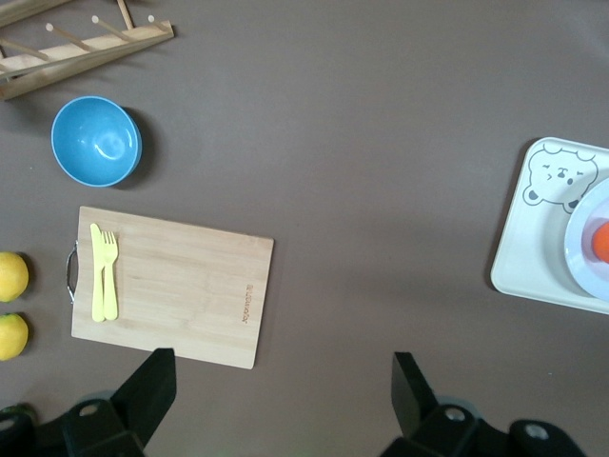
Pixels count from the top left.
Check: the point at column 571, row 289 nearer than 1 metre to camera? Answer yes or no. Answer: yes
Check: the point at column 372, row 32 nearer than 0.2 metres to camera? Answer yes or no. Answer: no
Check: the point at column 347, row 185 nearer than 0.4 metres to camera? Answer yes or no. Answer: no
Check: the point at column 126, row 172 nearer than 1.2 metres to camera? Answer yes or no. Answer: yes
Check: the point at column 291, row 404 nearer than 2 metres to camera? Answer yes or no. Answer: yes
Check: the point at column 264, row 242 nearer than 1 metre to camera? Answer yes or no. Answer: yes
